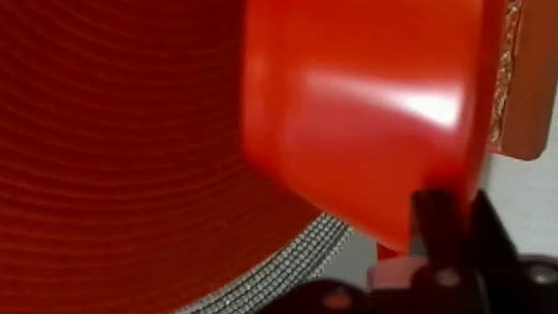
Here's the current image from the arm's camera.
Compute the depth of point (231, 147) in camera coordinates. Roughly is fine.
Point (231, 147) sits about 30 cm away.
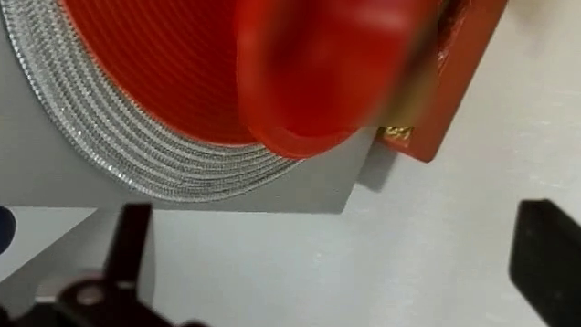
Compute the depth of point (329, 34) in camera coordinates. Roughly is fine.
Point (329, 34) sits about 44 cm away.
